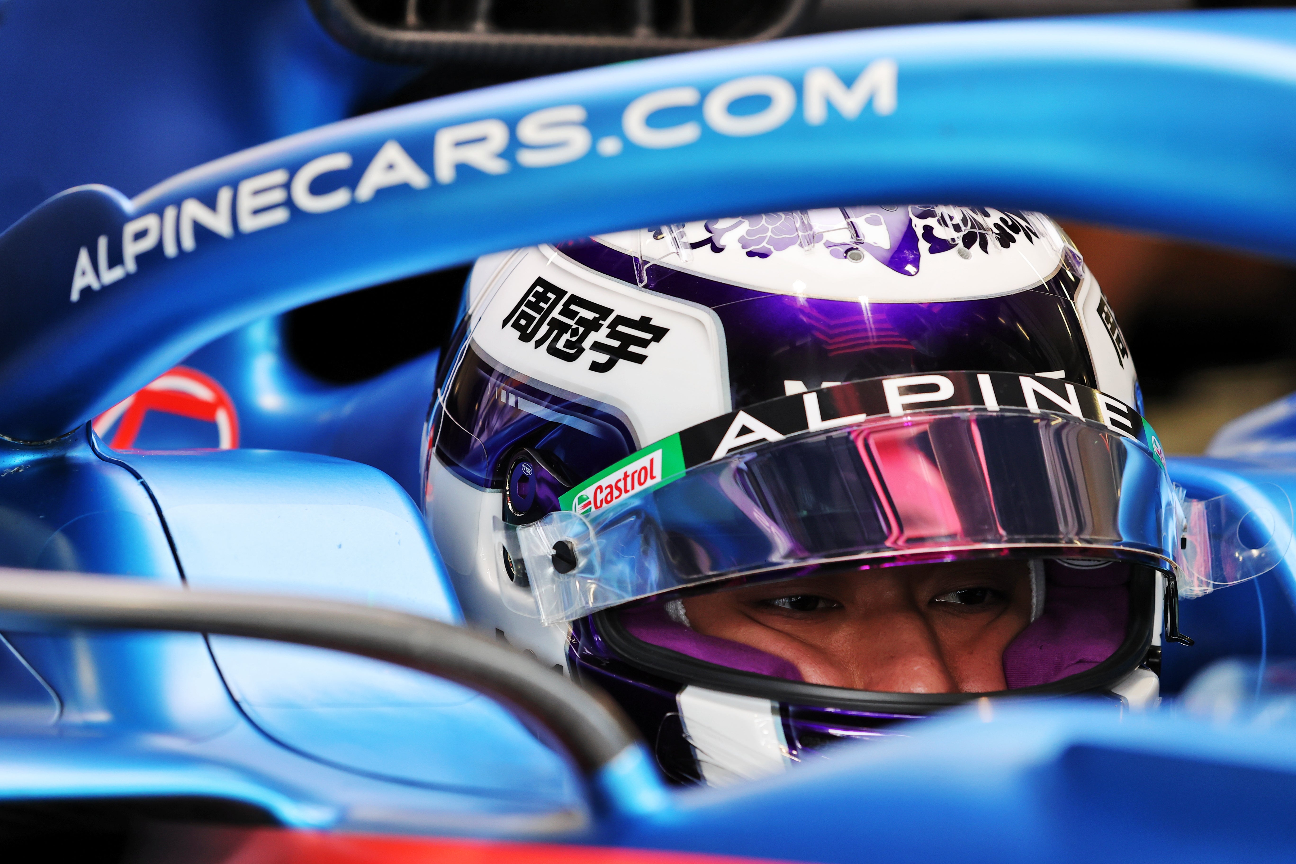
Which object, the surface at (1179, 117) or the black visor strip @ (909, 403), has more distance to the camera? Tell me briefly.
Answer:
The black visor strip @ (909, 403) is the farther one.
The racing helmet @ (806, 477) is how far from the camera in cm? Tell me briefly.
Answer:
Around 62.8 centimetres.
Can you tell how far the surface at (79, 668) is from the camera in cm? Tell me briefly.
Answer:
It's about 52.1 centimetres away.
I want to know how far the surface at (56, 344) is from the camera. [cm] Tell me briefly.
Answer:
Estimated at 51.8 centimetres.
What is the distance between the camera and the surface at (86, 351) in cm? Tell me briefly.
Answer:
51.5 centimetres from the camera.
